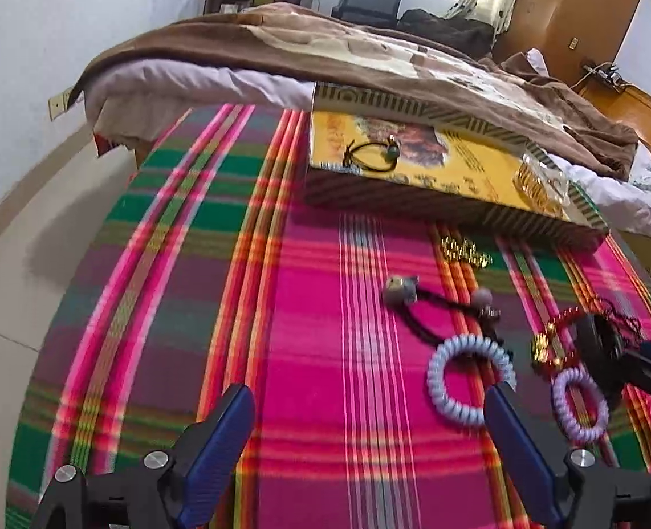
What's the range from the camera to the surface at (x=163, y=366) (cm)? -> 15.8
hey which is further back, the surface at (x=103, y=410) or the plaid-covered table located at (x=205, y=292) -> plaid-covered table located at (x=205, y=292)
I'd like the distance from the camera to the surface at (x=248, y=232). Answer in cm. -> 23.8
Please compare the surface at (x=456, y=48) and the surface at (x=491, y=207) and say which is nearer to the camera. -> surface at (x=491, y=207)
How far is the surface at (x=148, y=304) from me, looking through this camera (cm)? -> 18.3
Distance, the plaid-covered table located at (x=205, y=292) to the surface at (x=456, y=48) (cm)? -> 251.3
Checking: how far is the surface at (x=163, y=366) from the surface at (x=248, y=232) (cm)? -> 11.1
